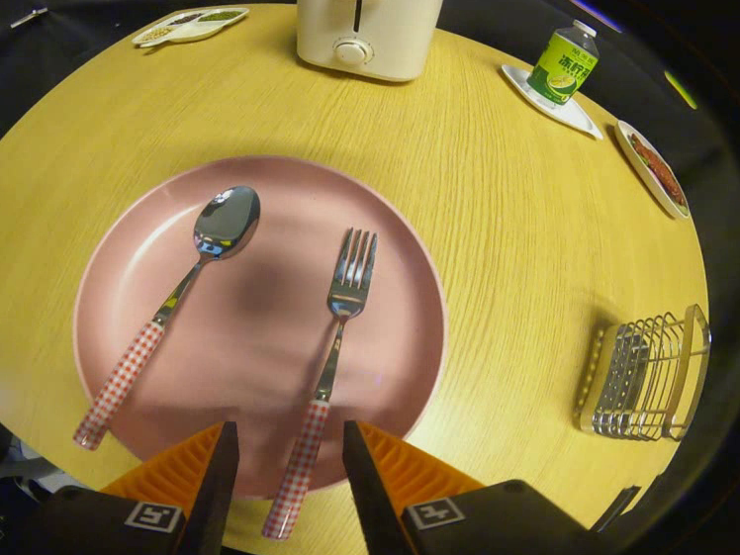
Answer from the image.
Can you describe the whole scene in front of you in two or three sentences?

I'm looking down at a light wooden table with a large pink plate holding a spoon and a fork with red-and-white checked handles. Around it are a cream appliance with a dial, a divided dish of small foods, a bottle with a green label on a white dish, a plate of food and a metal wire basket. My two gripper fingers, with orange ridged pads, are at the bottom of the view.

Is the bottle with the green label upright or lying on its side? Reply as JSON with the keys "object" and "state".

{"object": "bottle with green label", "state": "upright"}

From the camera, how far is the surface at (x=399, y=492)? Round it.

8 cm.

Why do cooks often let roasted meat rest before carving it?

Resting helps the meat keep more of its juices when it is cut.

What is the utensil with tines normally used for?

Picking up and eating food

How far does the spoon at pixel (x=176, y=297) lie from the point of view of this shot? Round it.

15 cm.

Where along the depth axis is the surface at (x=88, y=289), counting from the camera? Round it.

13 cm.

